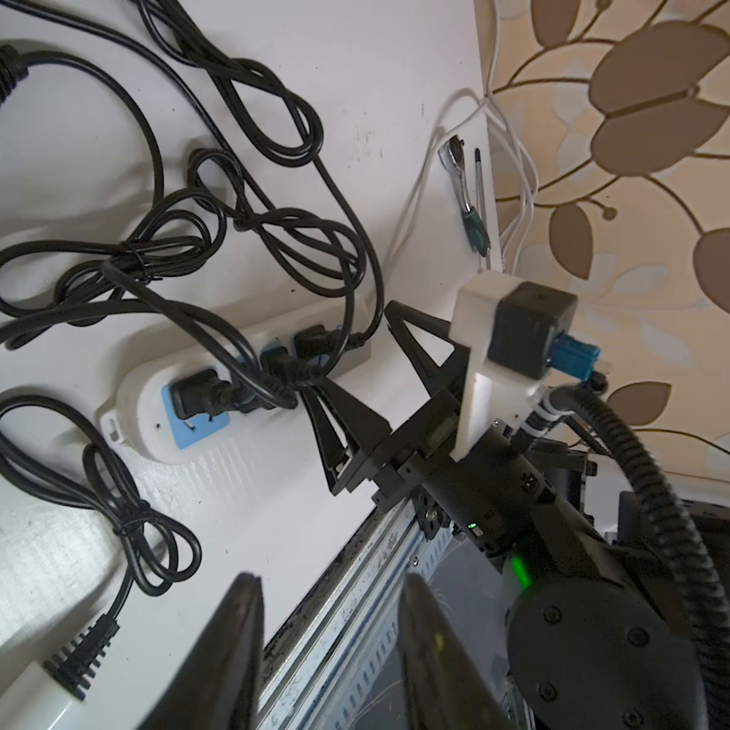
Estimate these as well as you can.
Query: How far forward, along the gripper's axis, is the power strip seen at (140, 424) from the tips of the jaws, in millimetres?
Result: 107 millimetres
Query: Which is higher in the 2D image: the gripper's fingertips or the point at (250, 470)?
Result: the point at (250, 470)
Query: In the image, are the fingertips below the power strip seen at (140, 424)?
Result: yes
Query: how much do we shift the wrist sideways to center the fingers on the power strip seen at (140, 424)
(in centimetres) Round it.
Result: left by 10 centimetres
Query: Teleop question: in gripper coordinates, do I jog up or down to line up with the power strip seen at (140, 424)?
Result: down
